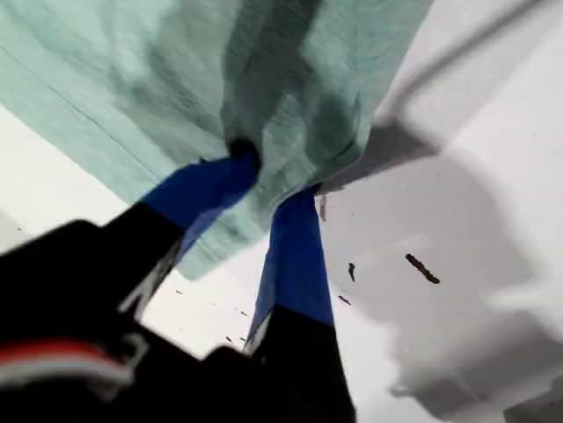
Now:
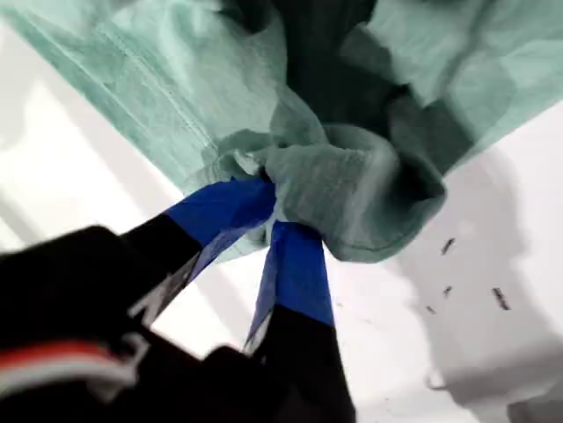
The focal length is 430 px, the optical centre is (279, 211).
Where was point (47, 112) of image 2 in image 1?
out of view
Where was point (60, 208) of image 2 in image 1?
out of view
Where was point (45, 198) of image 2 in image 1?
out of view
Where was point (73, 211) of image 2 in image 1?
out of view
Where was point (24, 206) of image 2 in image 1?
out of view
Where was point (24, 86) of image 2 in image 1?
out of view
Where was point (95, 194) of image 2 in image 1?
out of view
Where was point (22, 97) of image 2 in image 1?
out of view
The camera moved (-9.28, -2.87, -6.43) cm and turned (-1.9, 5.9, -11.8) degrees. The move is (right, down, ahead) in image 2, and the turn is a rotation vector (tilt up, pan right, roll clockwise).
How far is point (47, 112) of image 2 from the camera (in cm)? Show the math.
Match in image 1: out of view, so can't triangulate
Estimated depth ≈ 23.3 cm
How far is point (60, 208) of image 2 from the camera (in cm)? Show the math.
Match in image 1: out of view, so can't triangulate
Estimated depth ≈ 28.7 cm
